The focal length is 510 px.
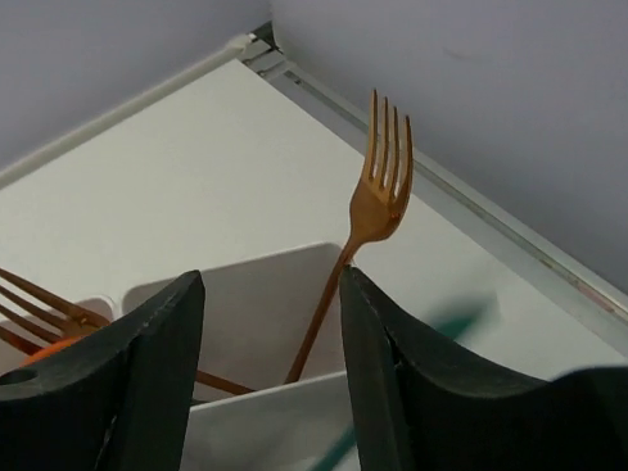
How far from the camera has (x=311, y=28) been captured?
1.658 ft

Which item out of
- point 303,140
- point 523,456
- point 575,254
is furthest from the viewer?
point 303,140

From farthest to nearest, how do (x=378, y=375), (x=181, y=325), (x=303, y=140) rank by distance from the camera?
(x=303, y=140)
(x=181, y=325)
(x=378, y=375)

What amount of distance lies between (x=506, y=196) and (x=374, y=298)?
1.057 ft

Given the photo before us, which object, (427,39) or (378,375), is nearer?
(378,375)

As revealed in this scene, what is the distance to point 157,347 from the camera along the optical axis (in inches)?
3.84

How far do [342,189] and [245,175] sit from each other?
0.273ft

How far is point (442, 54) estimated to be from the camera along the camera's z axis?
37.8cm

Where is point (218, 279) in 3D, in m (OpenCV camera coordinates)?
(-0.038, 0.017, 0.204)

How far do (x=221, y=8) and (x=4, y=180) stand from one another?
278mm

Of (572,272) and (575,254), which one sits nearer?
(572,272)

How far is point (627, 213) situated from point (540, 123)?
78 millimetres

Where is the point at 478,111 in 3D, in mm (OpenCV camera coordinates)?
(122, -93, 381)

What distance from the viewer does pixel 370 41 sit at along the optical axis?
1.445ft

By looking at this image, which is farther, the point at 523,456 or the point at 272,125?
the point at 272,125

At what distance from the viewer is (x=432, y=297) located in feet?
1.116

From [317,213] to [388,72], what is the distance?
0.151 meters

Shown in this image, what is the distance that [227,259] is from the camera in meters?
0.375

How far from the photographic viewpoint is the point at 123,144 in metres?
0.467

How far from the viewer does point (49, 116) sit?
47.7cm

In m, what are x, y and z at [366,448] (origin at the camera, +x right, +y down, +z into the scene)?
(0.011, 0.044, 0.106)

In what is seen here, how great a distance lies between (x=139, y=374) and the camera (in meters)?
0.087

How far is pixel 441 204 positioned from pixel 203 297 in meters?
0.289
